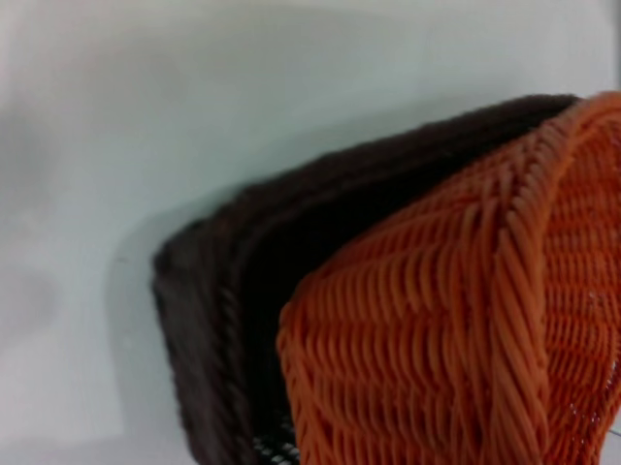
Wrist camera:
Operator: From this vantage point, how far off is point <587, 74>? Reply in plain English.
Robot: It's roughly 0.537 m from the lens.
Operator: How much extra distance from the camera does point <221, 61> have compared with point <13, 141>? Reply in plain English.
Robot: About 0.053 m further away.
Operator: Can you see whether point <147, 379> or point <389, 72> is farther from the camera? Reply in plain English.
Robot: Point <389, 72> is the more distant one.
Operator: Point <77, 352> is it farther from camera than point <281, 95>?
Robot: nope
